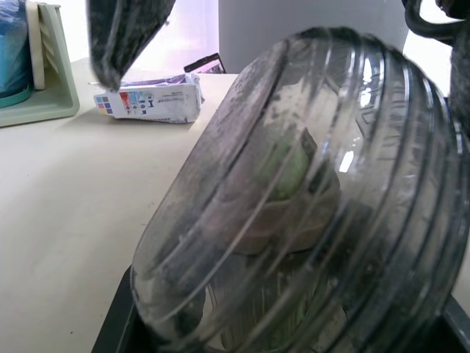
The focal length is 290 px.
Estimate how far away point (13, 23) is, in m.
0.36
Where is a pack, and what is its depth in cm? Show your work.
Pixel: (151, 101)
Endpoints: (100, 111), (201, 96)
Size in the image = √((201 − 100)² + (111 − 96)²) = 102 px
True size ≈ 13.4 cm
Distance from the camera = focal length × true size ÷ size in the image = 290 × 13.4 ÷ 102 = 38.1 cm
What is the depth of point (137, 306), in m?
0.06
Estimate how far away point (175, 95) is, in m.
0.35
